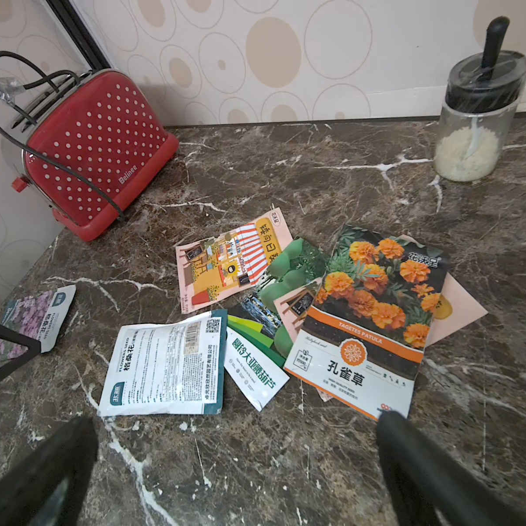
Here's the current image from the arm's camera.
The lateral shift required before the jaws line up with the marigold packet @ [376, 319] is 14.0cm to the right.
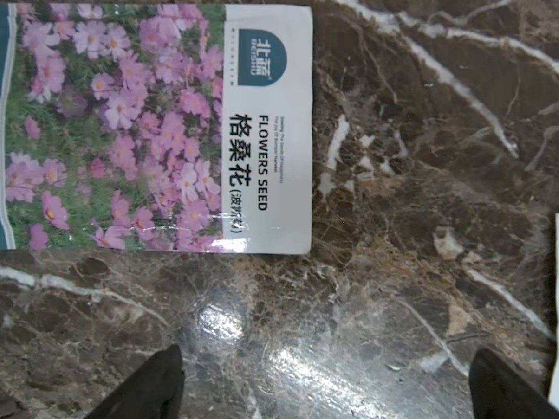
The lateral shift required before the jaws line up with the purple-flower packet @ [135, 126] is 9.3cm to the left.
